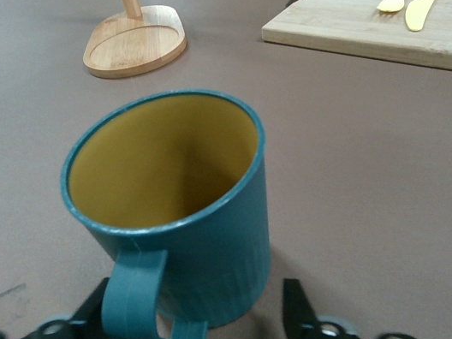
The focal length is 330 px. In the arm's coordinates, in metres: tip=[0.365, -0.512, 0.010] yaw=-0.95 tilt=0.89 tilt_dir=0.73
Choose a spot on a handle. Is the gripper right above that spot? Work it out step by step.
Handle: at (128, 310)
Going straight down, the gripper lands at: (209, 319)
Error right in the picture ≈ -0.009 m
Error up in the picture ≈ -0.029 m (measured in the arm's xy plane; from this camera angle, the point appears above the landing spot)
Picture right, in the arm's axes = (cos(yaw), sin(yaw)) = (cos(-0.95), sin(-0.95)) = (0.582, -0.813)
Picture up, in the arm's axes = (-sin(yaw), cos(yaw)) = (0.813, 0.582)
Move = error right × picture right + error up × picture up = -0.009 × (0.582, -0.813) + (-0.029) × (0.813, 0.582) = (-0.029, -0.010) m
New position = tip + move = (0.365, -0.512) + (-0.029, -0.010) = (0.336, -0.522) m
Distance to move = √((-0.029)² + (-0.010)²) = 0.031 m
Lined up (within 0.02 m)? 0.031 ≥ 0.02, so no
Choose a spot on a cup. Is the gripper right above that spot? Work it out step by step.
Cup: at (163, 181)
Going straight down, the gripper lands at: (209, 319)
Error right in the picture ≈ -0.017 m
Error up in the picture ≈ 0.057 m
Picture right, in the arm's axes = (cos(yaw), sin(yaw)) = (cos(-0.95), sin(-0.95)) = (0.582, -0.813)
Picture up, in the arm's axes = (-sin(yaw), cos(yaw)) = (0.813, 0.582)
Move = error right × picture right + error up × picture up = -0.017 × (0.582, -0.813) + 0.057 × (0.813, 0.582) = (0.036, 0.047) m
New position = tip + move = (0.365, -0.512) + (0.036, 0.047) = (0.401, -0.465) m
Distance to move = √(0.036² + 0.047²) = 0.059 m
Lined up (within 0.02 m)? 0.059 ≥ 0.02, so no
